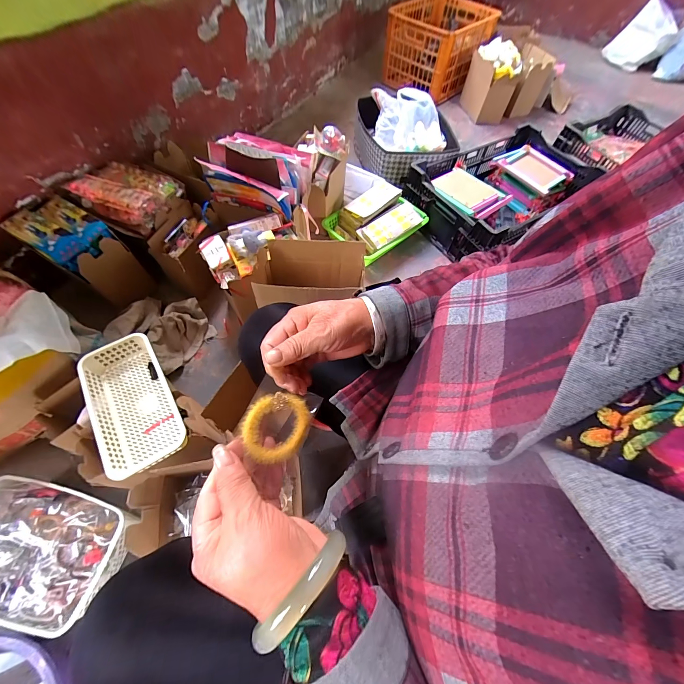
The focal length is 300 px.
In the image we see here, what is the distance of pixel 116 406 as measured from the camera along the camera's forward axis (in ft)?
1.93

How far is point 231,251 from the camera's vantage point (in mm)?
705

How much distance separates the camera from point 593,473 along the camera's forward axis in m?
0.12

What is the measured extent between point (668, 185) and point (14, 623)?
972mm

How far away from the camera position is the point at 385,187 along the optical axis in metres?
1.07

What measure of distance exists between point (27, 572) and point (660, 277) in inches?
35.71

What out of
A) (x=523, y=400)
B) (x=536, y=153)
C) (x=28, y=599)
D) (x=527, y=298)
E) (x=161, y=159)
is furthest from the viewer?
(x=536, y=153)

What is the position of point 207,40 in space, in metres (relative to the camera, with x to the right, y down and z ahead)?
(-0.471, -1.053, 1.056)

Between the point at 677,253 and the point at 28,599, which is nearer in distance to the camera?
the point at 677,253

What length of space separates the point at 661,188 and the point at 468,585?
0.784 ft

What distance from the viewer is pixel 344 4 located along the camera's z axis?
1.42 meters

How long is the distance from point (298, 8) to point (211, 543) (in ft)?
6.39

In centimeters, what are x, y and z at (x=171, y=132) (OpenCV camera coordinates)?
(-61.8, -75.9, 109.7)

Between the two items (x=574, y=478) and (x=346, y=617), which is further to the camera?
(x=346, y=617)

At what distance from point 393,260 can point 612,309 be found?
0.97 meters

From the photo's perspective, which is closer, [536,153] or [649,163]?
[649,163]

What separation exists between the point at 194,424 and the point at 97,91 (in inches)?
38.69

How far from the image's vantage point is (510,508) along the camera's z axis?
148 mm

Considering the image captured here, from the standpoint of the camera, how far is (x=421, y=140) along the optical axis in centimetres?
110.9

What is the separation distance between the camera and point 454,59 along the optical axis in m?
1.47

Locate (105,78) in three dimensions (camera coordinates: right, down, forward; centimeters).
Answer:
(-66.9, -74.6, 85.6)

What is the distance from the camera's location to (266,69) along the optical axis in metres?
1.34

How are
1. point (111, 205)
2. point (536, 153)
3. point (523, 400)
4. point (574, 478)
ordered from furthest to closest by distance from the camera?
point (536, 153), point (111, 205), point (523, 400), point (574, 478)
